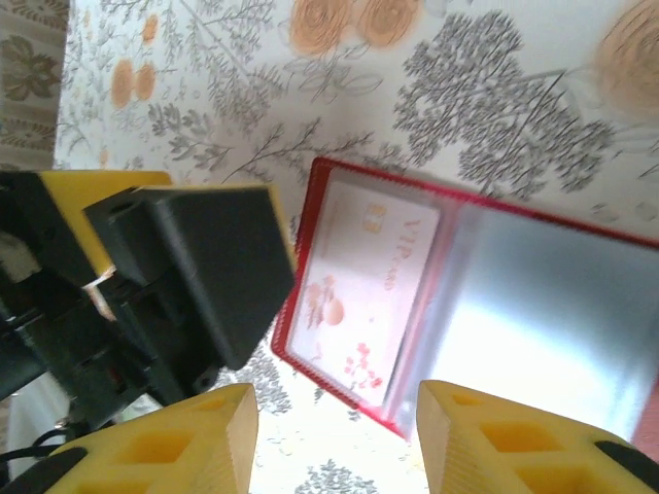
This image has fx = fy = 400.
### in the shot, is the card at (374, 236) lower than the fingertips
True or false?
false

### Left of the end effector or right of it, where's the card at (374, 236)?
right

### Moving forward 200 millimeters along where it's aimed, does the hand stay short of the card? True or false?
false

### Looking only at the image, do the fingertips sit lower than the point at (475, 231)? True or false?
true

